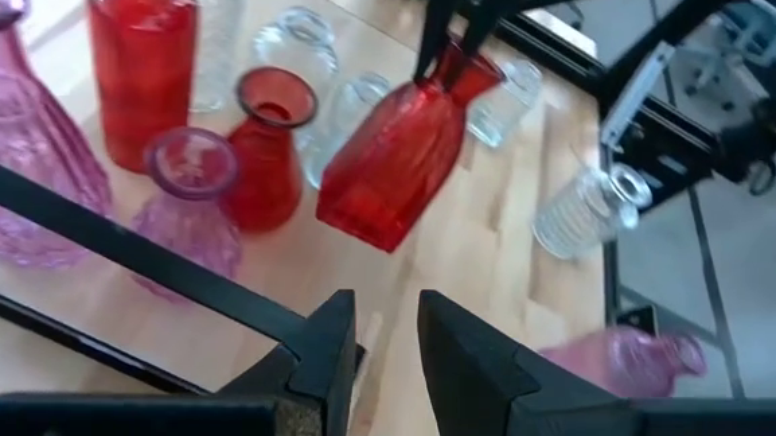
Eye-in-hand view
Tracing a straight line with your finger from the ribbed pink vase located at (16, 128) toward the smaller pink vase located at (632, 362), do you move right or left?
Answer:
Right.
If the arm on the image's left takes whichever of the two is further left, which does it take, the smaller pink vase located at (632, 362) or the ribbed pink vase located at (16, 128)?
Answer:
The ribbed pink vase.
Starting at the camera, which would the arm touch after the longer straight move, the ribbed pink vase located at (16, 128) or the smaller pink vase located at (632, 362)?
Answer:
The smaller pink vase.
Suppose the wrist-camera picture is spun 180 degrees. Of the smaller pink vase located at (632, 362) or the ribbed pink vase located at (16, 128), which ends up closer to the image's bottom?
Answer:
The ribbed pink vase.
